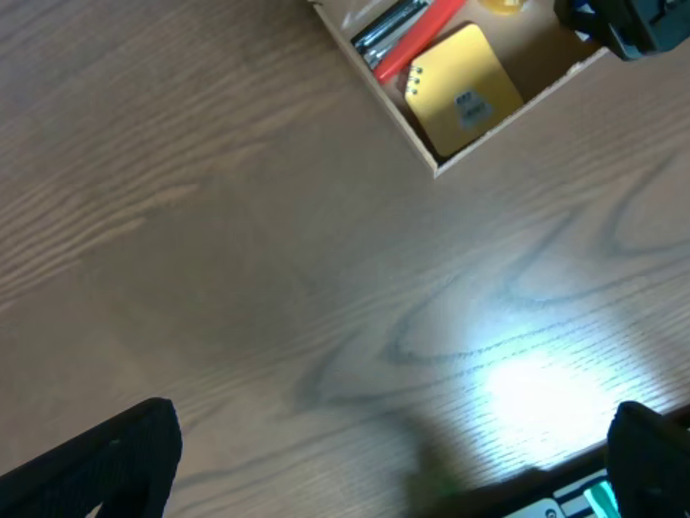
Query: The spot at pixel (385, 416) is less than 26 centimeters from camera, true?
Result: No.
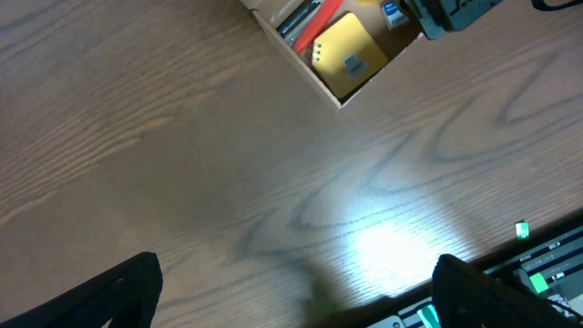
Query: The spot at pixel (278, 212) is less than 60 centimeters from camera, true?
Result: Yes.
